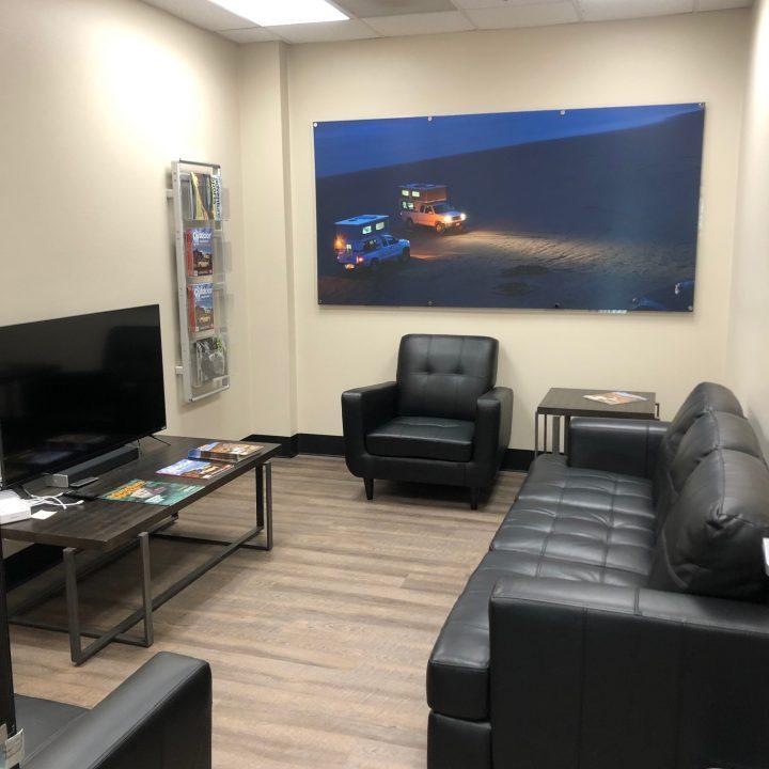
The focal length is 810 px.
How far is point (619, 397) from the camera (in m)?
4.312
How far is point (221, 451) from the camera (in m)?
3.709
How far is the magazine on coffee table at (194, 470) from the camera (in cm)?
349.2
